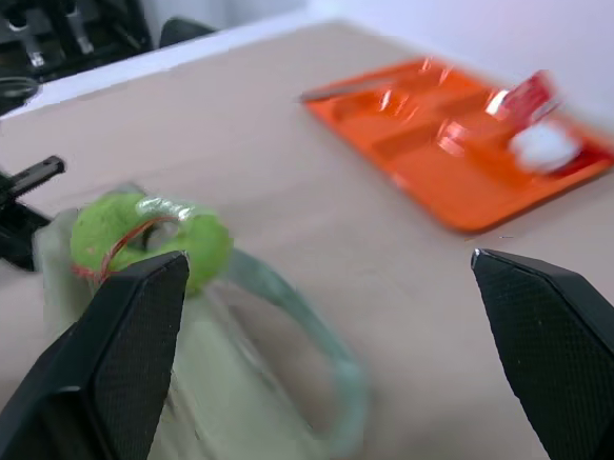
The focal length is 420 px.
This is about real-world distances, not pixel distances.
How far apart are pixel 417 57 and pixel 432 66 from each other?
0.06 meters

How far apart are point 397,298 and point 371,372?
71mm

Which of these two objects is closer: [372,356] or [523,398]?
[523,398]

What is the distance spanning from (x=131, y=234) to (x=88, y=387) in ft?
0.52

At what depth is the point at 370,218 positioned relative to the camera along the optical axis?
41.5 centimetres

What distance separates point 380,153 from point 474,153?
103 millimetres

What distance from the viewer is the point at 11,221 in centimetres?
25.4

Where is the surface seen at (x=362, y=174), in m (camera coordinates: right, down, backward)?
(0.063, -0.063, -0.470)

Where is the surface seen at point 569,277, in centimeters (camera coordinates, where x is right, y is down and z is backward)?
(4.8, 0.9, -7.8)

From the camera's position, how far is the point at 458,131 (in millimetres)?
500

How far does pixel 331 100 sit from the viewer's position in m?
0.58

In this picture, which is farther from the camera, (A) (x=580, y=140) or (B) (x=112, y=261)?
(A) (x=580, y=140)

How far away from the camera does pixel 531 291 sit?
0.263 feet

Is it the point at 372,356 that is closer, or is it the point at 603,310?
the point at 603,310

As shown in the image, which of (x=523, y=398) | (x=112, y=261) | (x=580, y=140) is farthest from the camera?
(x=580, y=140)

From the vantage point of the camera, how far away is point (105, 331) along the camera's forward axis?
6.3 cm

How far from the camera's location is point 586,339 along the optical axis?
66mm

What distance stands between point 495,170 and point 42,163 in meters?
0.42

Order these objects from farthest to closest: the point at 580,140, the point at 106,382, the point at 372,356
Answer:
the point at 580,140 > the point at 372,356 > the point at 106,382

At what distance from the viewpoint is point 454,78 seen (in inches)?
23.75

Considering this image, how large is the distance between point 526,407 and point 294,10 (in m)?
0.99

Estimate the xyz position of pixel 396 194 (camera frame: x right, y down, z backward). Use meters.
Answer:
(0.093, -0.037, -0.438)

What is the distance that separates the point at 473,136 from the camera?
1.597 ft
